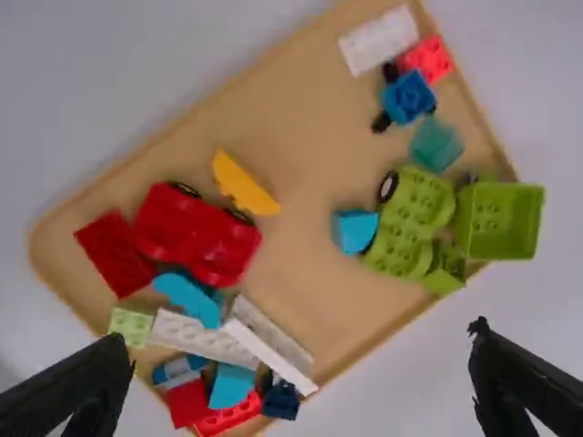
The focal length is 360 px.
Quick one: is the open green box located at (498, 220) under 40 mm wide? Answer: no
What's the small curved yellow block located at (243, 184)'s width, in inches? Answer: That'd be about 1.0 in.
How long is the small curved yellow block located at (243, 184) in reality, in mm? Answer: It's 60 mm long.
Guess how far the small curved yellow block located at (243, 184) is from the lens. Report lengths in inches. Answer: Looks like 10.6 in.
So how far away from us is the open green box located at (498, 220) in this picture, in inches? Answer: Close to 12.0 in.
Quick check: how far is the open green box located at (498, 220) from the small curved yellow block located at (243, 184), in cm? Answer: approx 21.9 cm
